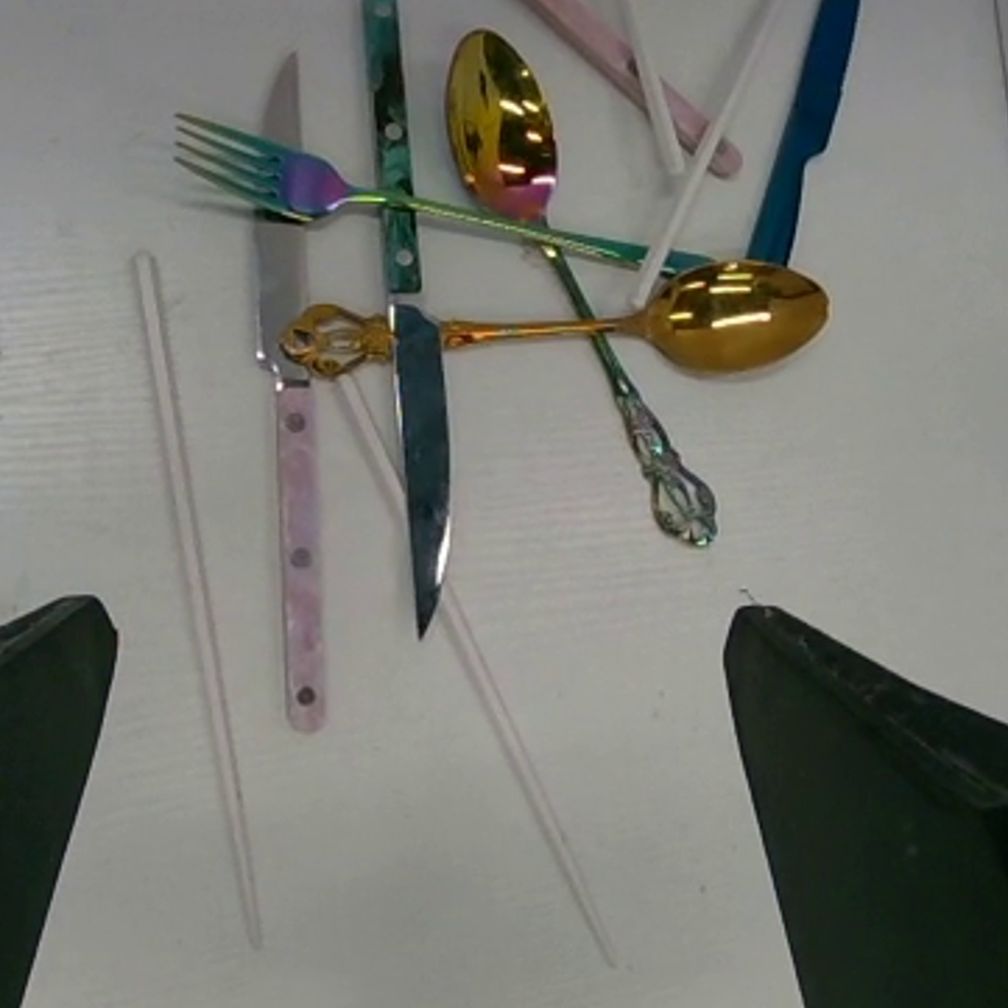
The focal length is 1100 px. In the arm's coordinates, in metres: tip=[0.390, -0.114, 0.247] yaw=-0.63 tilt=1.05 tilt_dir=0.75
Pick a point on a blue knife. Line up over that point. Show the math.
Blue knife: pixel (836, 23)
Spot straight below the gripper: (226, 638)
Gap right in the picture ≈ 0.238 m
Gap up in the picture ≈ 0.257 m
Picture right, in the arm's axes = (cos(yaw), sin(yaw)) = (cos(-0.63), sin(-0.63)) = (0.808, -0.589)
Picture up, in the arm's axes = (-sin(yaw), cos(yaw)) = (0.589, 0.808)
Move = gap right × picture right + gap up × picture up = 0.238 × (0.808, -0.589) + 0.257 × (0.589, 0.808) = (0.344, 0.067) m
Target = tip + move = (0.390, -0.114) + (0.344, 0.067) = (0.734, -0.047) m
Distance to move = √(0.344² + 0.067²) = 0.350 m
Lined up already (within 0.02 m)? 0.350 ≥ 0.02, so no
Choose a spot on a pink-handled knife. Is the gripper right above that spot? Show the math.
Pink-handled knife: pixel (283, 286)
Spot straight below the gripper: (226, 638)
Gap right in the picture ≈ 0.014 m
Gap up in the picture ≈ 0.120 m
Picture right, in the arm's axes = (cos(yaw), sin(yaw)) = (cos(-0.63), sin(-0.63)) = (0.808, -0.589)
Picture up, in the arm's axes = (-sin(yaw), cos(yaw)) = (0.589, 0.808)
Move = gap right × picture right + gap up × picture up = 0.014 × (0.808, -0.589) + 0.120 × (0.589, 0.808) = (0.082, 0.089) m
Target = tip + move = (0.390, -0.114) + (0.082, 0.089) = (0.472, -0.025) m
Distance to move = √(0.082² + 0.089²) = 0.121 m
Lined up (within 0.02 m)? 0.121 ≥ 0.02, so no
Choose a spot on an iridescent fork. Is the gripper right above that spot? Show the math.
Iridescent fork: pixel (288, 182)
Spot straight below the gripper: (226, 638)
Gap right in the picture ≈ 0.013 m
Gap up in the picture ≈ 0.155 m
Picture right, in the arm's axes = (cos(yaw), sin(yaw)) = (cos(-0.63), sin(-0.63)) = (0.808, -0.589)
Picture up, in the arm's axes = (-sin(yaw), cos(yaw)) = (0.589, 0.808)
Move = gap right × picture right + gap up × picture up = 0.013 × (0.808, -0.589) + 0.155 × (0.589, 0.808) = (0.102, 0.118) m
Target = tip + move = (0.390, -0.114) + (0.102, 0.118) = (0.492, 0.004) m
Distance to move = √(0.102² + 0.118²) = 0.156 m
Lined up (within 0.02 m)? 0.156 ≥ 0.02, so no
